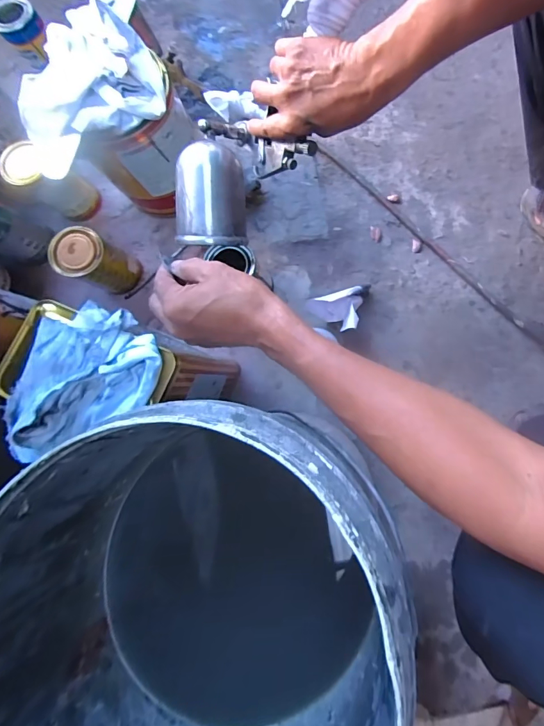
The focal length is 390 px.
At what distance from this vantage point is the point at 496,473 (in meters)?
0.265

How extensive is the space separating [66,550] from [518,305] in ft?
2.217

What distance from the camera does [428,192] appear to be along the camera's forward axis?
0.625 meters

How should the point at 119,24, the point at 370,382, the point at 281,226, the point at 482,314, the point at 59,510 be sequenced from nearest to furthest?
the point at 370,382
the point at 59,510
the point at 119,24
the point at 482,314
the point at 281,226

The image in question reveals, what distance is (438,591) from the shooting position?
1.923ft

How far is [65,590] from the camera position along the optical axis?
432mm

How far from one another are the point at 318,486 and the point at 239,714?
0.328m

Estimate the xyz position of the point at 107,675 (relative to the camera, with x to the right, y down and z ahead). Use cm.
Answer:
(-14.1, 27.7, 45.7)

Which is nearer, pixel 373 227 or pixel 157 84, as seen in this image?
pixel 157 84

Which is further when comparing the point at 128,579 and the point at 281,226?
the point at 281,226

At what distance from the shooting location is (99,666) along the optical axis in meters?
0.444

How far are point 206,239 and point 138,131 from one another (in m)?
0.206

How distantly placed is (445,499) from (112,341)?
1.094 ft

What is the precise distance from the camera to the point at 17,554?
0.372 meters

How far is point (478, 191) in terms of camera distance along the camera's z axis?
614mm

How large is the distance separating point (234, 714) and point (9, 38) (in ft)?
3.202

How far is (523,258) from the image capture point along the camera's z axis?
1.959 ft

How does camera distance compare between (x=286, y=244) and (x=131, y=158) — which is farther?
(x=286, y=244)

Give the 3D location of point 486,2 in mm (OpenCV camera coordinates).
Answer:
(166, -283, 234)

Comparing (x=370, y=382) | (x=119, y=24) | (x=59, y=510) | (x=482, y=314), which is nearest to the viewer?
(x=370, y=382)

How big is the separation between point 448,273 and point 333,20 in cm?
42.1

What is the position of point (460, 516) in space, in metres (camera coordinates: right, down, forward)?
(0.135, 0.100, 0.274)

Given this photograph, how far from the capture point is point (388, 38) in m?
0.284
